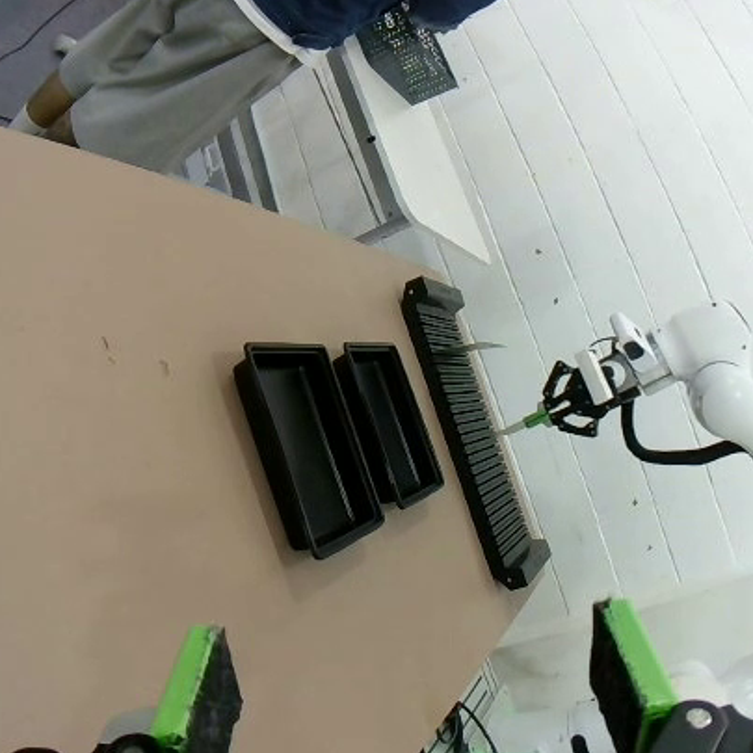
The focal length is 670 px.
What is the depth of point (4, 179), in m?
0.374
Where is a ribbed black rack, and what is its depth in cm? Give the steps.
Position in the image: (430, 303)
Opposite edges: (421, 277), (527, 584)
Size in the image = √((527 - 421)² + (584 - 277)²) = 325 px
True size ≈ 48.2 cm
Distance = focal length · true size / size in the image = 670 · 48.2 / 325 = 99.4 cm
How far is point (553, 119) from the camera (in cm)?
209.5
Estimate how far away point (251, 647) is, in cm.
46.3
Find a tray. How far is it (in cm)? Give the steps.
Position in the image: (303, 434)
Opposite edges: (273, 344), (343, 548)
Size in the image = √((343 - 273)² + (548 - 344)²) = 216 px
True size ≈ 19.1 cm
Distance = focal length · true size / size in the image = 670 · 19.1 / 216 = 59.2 cm
